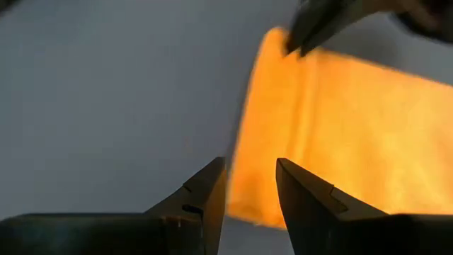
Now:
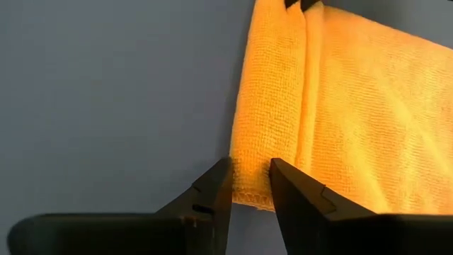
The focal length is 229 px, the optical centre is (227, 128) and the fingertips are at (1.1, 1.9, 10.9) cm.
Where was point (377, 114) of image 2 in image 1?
[366, 145]
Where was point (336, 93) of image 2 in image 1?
[327, 125]
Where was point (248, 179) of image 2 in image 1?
[246, 194]
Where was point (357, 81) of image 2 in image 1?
[348, 114]
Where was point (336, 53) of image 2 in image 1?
[330, 91]
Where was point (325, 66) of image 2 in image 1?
[319, 101]
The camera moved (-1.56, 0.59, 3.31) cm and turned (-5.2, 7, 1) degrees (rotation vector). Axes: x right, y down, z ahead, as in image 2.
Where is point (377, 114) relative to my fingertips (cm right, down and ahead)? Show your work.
Same point in image 1: (366, 145)
Lens distortion: small
Without the rotation = (366, 145) rotated by (5.2, -7, -1) degrees = (330, 122)
Parallax in x = 330 - 377 = -47 px
Pixels from centre = 330 - 227 = 103 px
Depth = (focal length · move right - pixels from centre · move ahead) / parallax = (229 · (-1.56) - 103 · 3.31) / (-47) = (-357.24 - 340.93) / (-47) = -698.17 / (-47) = 14.9 cm
Right of the camera = (x - centre x) · depth / focal length = (377 - 227) · 14.9 / 229 = 9.8 cm
Down from the camera = (y - centre y) · depth / focal length = (114 - 128) · 14.9 / 229 = -0.9 cm
From the fingertips = (right, down, depth) - fingertips = (9.8, -0.9, 14.9) - (1.1, 1.9, 10.9) = (8.7, -2.8, 4.0) cm
If I closed now, would that point be between the fingertips? no
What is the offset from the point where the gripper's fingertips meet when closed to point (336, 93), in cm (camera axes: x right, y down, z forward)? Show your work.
Same point in image 1: (327, 125)
Lens distortion: small
Without the rotation = (327, 125) rotated by (5.2, -7, -1) degrees = (295, 103)
Parallax in x = 295 - 336 = -41 px
Pixels from centre = 295 - 227 = 68 px
Depth = (focal length · move right - pixels from centre · move ahead) / parallax = (229 · (-1.56) - 68 · 3.31) / (-41) = (-357.24 - 225.08) / (-41) = -582.32 / (-41) = 14.2 cm
Right of the camera = (x - centre x) · depth / focal length = (336 - 227) · 14.2 / 229 = 6.8 cm
Down from the camera = (y - centre y) · depth / focal length = (93 - 128) · 14.2 / 229 = -2.2 cm
From the fingertips = (right, down, depth) - fingertips = (6.8, -2.2, 14.2) - (1.1, 1.9, 10.9) = (5.7, -4.1, 3.3) cm
If I closed now, would that point be between the fingertips? no
